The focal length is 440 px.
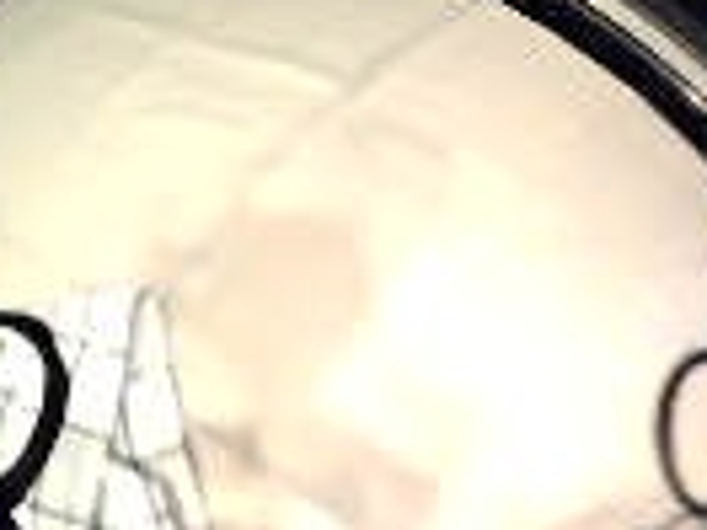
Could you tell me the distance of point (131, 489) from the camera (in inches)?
8.69

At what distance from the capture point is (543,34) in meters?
0.397

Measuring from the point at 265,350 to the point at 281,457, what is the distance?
64 mm

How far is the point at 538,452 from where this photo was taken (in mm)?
234

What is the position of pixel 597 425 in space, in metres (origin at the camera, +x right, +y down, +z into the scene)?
(0.158, 0.096, 0.240)

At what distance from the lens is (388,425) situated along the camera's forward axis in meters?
0.241

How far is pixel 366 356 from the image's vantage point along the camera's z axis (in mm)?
258

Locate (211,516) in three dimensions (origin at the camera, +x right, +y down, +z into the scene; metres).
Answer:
(-0.088, 0.139, 0.219)

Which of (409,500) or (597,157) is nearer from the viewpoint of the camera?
(409,500)

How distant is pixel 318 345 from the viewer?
26.1 cm

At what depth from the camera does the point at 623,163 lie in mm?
329

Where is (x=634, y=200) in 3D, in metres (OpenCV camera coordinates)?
(0.221, -0.068, 0.313)

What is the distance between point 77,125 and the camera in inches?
13.57

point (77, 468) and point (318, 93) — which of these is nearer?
point (77, 468)

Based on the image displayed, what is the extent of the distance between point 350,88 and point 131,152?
0.176 meters

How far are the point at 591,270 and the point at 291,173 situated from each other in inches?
8.64

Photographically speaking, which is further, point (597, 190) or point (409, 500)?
point (597, 190)

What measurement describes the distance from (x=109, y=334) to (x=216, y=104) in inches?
7.64

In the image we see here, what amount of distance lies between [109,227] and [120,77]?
0.174m

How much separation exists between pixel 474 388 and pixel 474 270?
77 millimetres

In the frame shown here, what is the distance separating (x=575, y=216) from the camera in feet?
0.990
